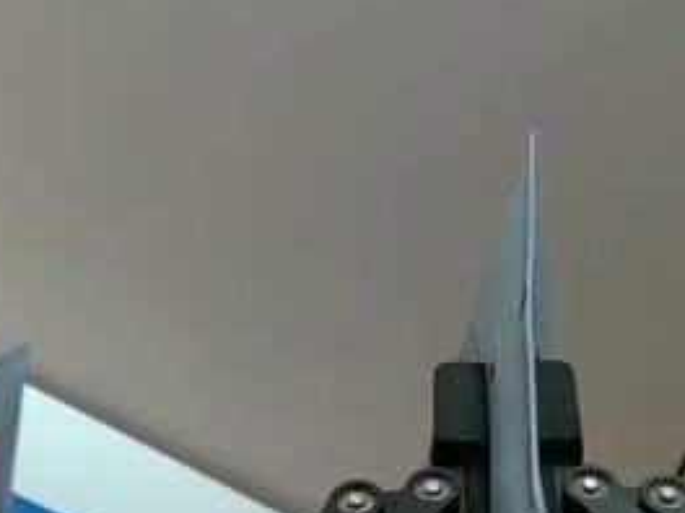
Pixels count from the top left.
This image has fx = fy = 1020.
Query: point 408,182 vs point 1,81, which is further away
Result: Point 1,81
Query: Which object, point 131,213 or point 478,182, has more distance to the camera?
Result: Point 131,213
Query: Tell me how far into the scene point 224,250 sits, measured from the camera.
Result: 483 millimeters
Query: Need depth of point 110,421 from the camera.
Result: 559 millimeters
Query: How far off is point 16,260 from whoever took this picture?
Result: 552 millimeters
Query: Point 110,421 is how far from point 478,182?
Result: 260 millimeters
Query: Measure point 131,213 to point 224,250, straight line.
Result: 52 millimeters
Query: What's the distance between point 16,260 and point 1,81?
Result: 98 millimeters
